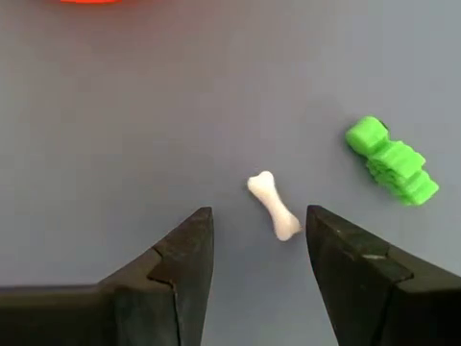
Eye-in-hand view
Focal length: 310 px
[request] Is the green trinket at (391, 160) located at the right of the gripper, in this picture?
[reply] yep
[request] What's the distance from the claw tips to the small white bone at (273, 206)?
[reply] Something like 0.008 m.
